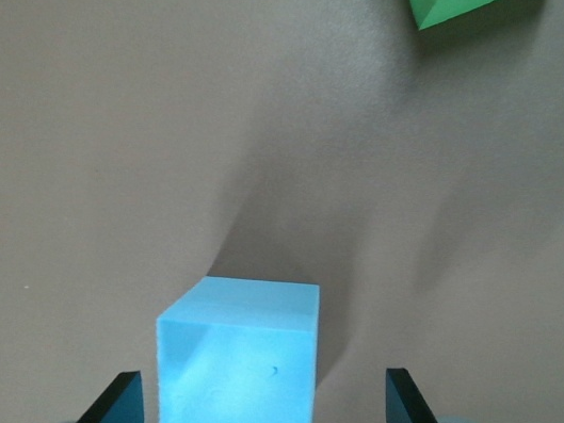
> Tell me the distance from the viewpoint to the point at [498, 91].
18.8 cm
> what depth is the point at [516, 65] at
18.5 cm
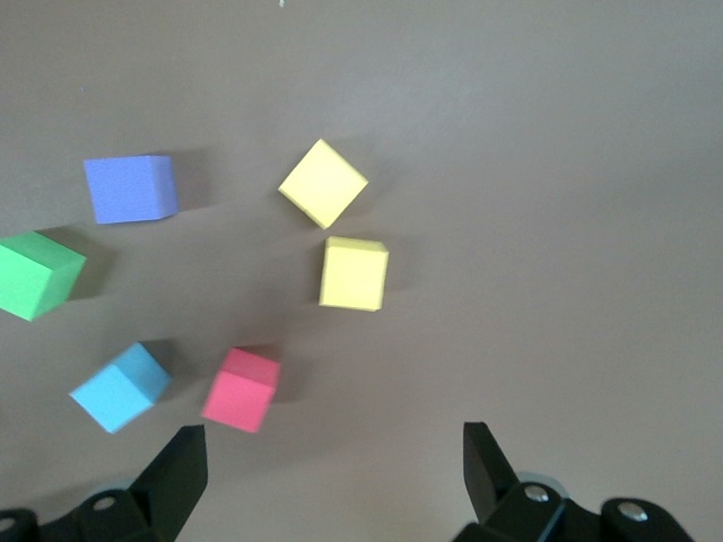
> Tell me the distance from the viewpoint to the point at [699, 435].
60.5 cm
> what depth is the point at [225, 351] at
51.9 cm
